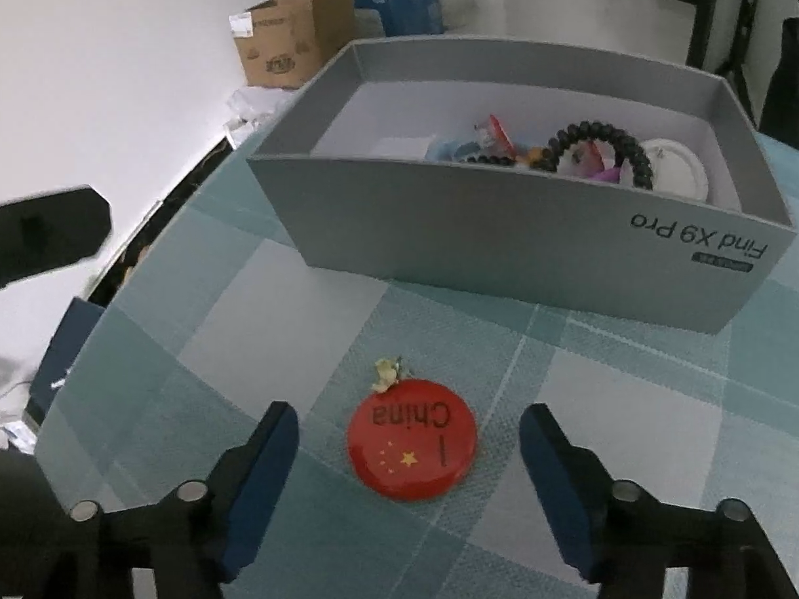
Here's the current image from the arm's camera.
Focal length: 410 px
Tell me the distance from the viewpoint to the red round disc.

Roughly 12.5 centimetres

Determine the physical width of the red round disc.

Roughly 4.2 centimetres

